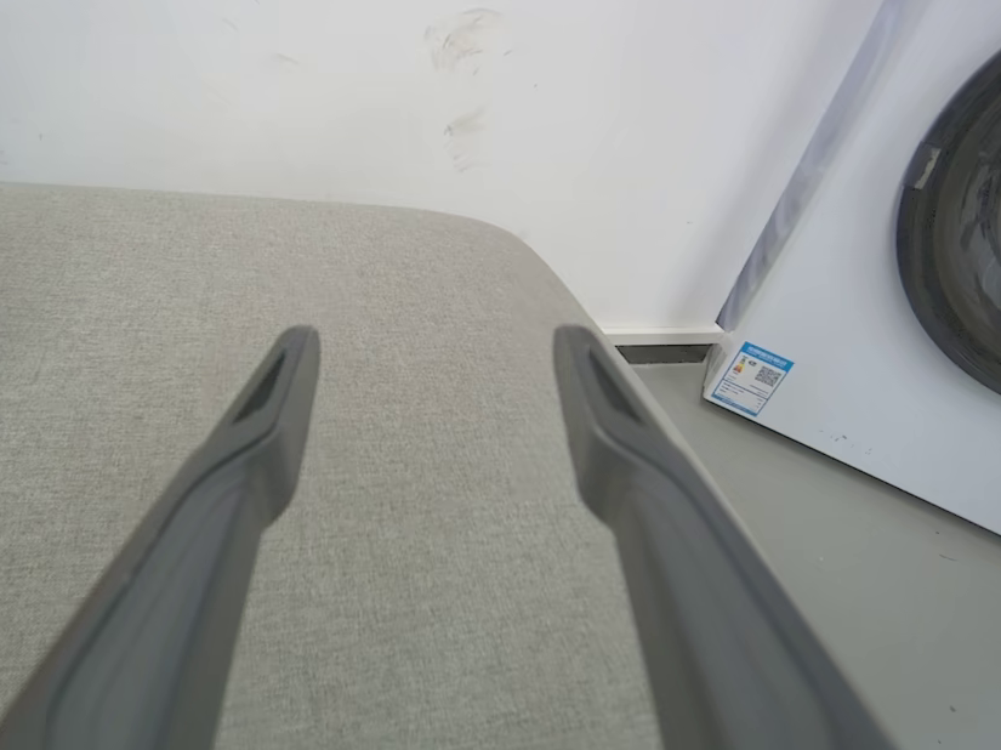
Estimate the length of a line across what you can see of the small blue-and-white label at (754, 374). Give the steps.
Physical size ≈ 9.4 cm
Edges: (735, 408), (768, 351)
Size in pixels = √((768 - 735)² + (408 - 351)²) = 66 px
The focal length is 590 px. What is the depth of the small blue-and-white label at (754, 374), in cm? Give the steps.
Depth = focal length × physical size / size in pixels = 590 × 9.4 / 66 = 84.0 cm
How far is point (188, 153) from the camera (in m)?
0.620
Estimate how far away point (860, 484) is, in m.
0.796
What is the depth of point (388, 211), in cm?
50.0
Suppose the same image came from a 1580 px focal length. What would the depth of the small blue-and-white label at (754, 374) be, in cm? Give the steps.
Depth = focal length × physical size / size in pixels = 1580 × 9.4 / 66 = 225.0 cm
